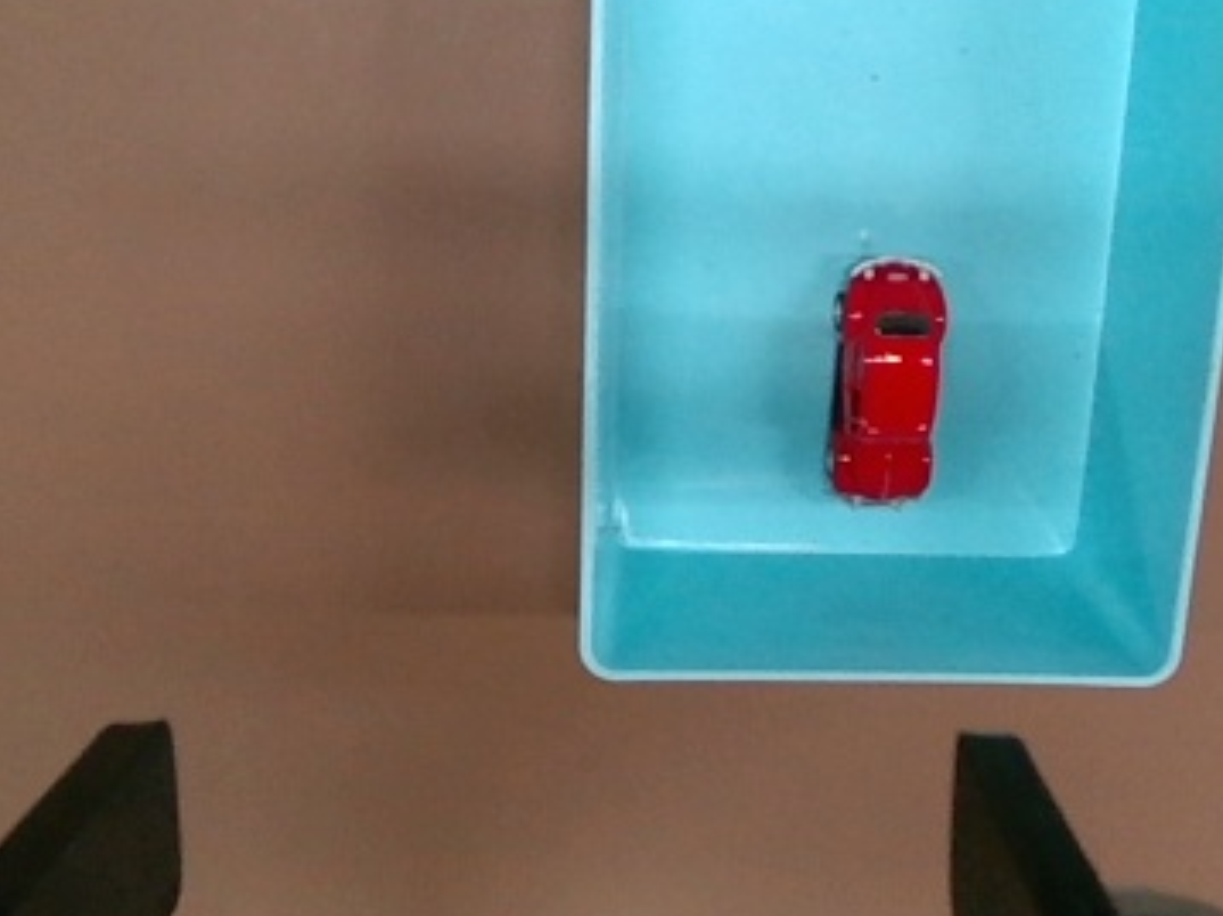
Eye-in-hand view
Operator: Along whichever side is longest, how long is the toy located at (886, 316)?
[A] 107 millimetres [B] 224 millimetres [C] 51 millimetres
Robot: [A]
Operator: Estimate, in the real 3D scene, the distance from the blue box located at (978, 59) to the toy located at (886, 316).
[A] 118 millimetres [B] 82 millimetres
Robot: [A]
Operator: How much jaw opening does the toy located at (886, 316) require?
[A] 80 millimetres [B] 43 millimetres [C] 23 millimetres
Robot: [B]
